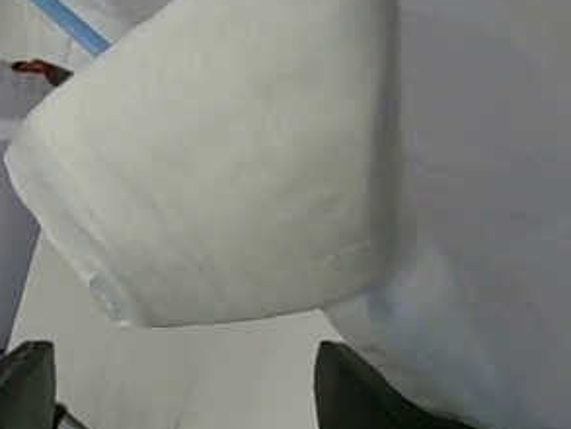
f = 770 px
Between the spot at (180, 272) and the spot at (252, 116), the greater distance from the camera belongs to the spot at (180, 272).
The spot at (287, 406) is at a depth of 46.3cm.
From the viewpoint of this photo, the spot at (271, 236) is 11.3cm away.
